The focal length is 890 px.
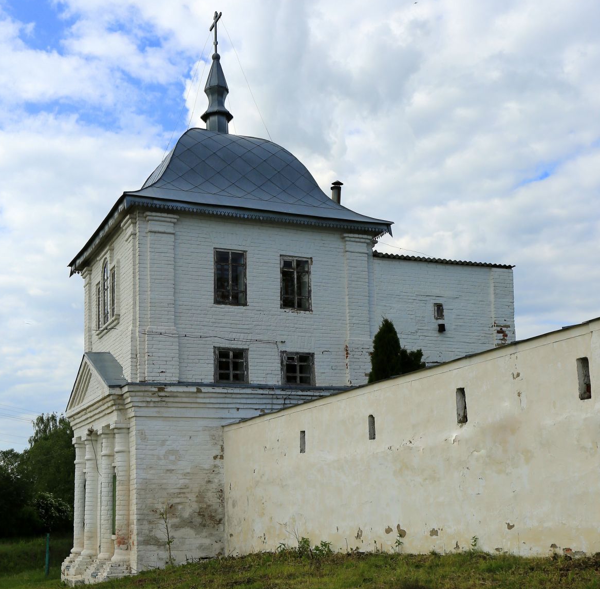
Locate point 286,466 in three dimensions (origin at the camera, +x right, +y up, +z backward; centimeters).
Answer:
(-24, -319, -1646)

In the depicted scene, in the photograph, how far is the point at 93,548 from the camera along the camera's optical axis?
21.4 metres

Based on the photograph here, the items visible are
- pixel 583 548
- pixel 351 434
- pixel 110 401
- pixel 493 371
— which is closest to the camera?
pixel 583 548

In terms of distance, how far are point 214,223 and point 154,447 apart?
535cm

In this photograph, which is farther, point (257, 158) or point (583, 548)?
point (257, 158)

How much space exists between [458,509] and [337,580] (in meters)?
1.88

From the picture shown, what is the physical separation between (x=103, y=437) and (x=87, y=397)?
1574 millimetres

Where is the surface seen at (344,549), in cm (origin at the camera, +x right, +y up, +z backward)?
(71, -410, -1427)

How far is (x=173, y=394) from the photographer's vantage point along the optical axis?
1923 cm

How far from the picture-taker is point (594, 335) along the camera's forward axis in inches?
381

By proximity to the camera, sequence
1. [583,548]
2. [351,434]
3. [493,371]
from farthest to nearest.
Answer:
1. [351,434]
2. [493,371]
3. [583,548]

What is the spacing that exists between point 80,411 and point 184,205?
20.2 ft

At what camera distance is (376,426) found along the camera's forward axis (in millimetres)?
13744

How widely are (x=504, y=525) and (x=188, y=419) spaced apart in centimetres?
988

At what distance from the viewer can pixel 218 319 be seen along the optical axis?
2031 cm

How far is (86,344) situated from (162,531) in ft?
23.7

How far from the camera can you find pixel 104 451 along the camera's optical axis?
20384mm

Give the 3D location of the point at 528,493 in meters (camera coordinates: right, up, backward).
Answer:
(2.67, -2.34, -10.41)

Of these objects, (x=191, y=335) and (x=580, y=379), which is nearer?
(x=580, y=379)

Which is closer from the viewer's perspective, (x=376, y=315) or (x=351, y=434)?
(x=351, y=434)

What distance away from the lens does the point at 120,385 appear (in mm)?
19325

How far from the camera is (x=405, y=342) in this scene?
2162 cm

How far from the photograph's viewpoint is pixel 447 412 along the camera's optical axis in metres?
12.1
